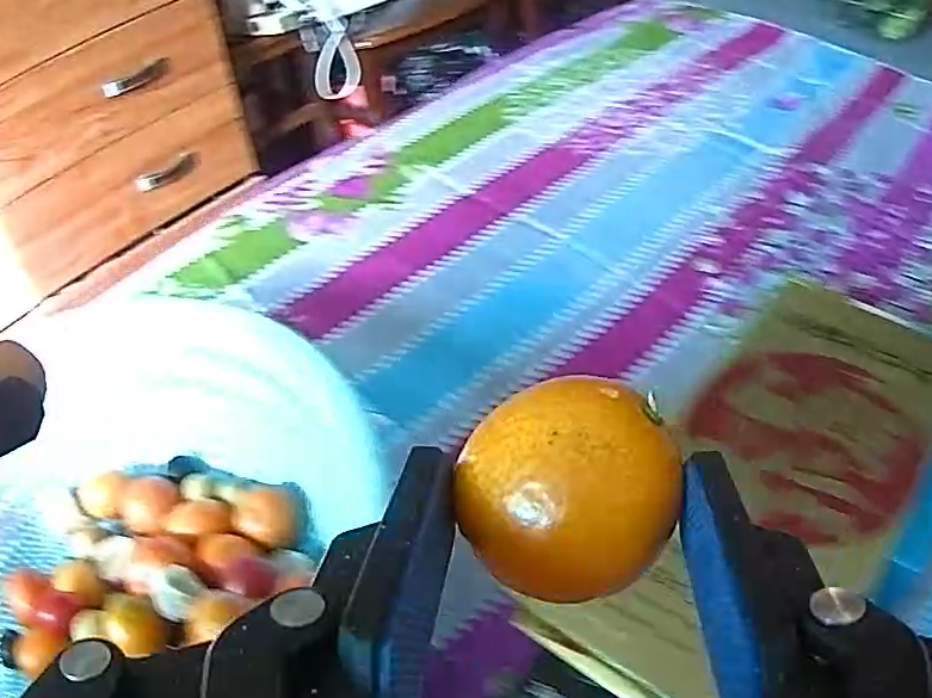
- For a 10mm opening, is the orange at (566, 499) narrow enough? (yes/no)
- no
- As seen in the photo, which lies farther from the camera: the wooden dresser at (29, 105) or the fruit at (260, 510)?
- The wooden dresser is further.
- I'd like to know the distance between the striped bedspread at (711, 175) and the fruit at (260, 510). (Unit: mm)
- I'd say 498mm.
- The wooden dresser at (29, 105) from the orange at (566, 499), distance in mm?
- Somewhere around 1160mm.
